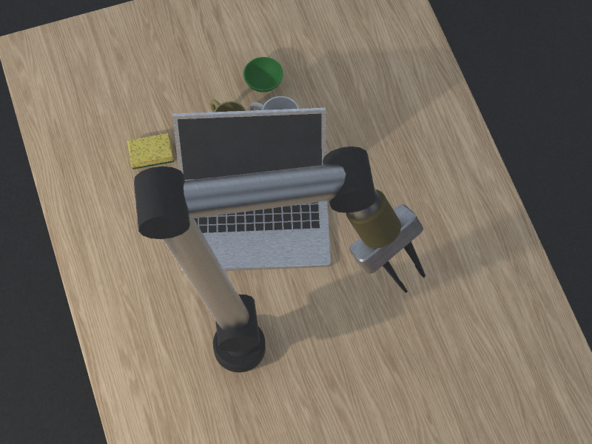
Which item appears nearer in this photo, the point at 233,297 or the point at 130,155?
the point at 233,297

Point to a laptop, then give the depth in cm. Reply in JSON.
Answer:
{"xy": [253, 152], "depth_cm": 264.3}

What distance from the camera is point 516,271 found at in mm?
2618

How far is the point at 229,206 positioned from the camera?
200.5cm

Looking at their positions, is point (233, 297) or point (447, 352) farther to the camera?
point (447, 352)

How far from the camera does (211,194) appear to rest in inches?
77.97

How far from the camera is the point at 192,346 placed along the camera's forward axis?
2549mm

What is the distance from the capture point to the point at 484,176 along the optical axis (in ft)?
8.907

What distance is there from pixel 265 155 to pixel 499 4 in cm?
138.2

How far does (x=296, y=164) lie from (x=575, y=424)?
2.475 feet

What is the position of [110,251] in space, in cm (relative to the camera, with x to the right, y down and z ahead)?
(-37.5, 5.9, 264.1)

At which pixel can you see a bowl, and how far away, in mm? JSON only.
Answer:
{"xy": [263, 74], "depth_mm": 2824}

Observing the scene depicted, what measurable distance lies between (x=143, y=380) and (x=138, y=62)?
0.731 m

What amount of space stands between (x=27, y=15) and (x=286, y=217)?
4.754ft

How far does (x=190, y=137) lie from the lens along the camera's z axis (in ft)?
8.548

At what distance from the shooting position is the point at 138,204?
76.48 inches

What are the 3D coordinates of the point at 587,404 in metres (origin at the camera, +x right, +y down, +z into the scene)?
(0.556, 0.348, 2.494)

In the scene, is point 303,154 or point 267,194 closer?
point 267,194

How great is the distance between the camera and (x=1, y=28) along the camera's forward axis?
3.734 m
